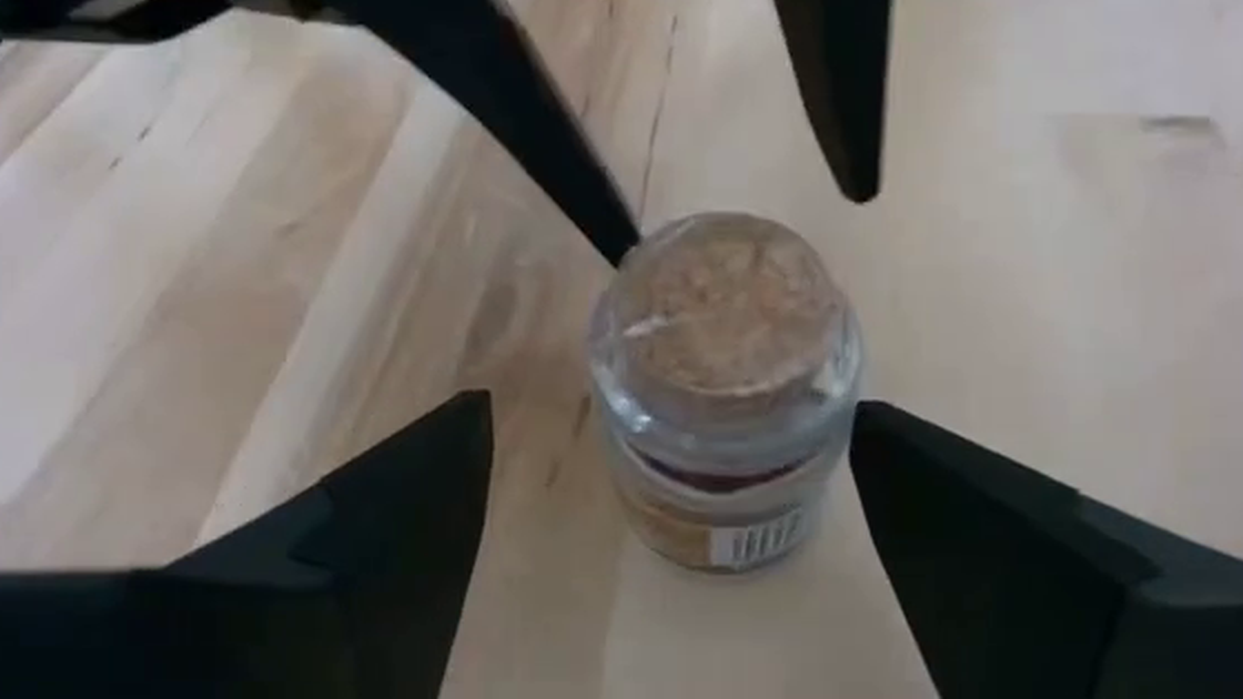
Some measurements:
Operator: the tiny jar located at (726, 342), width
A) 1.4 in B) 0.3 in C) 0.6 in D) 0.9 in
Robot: A
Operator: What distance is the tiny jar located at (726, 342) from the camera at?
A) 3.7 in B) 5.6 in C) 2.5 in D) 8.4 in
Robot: A
